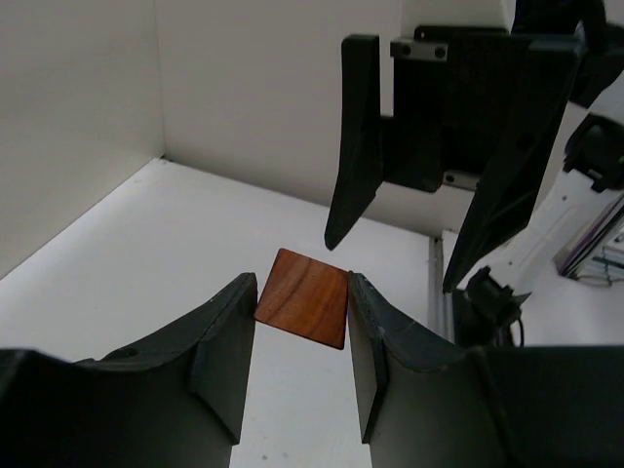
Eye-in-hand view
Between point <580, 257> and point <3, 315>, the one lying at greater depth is point <580, 257>.
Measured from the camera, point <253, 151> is 91.7cm away.
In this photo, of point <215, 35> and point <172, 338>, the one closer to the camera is point <172, 338>.
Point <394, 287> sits 76.3cm from the camera.
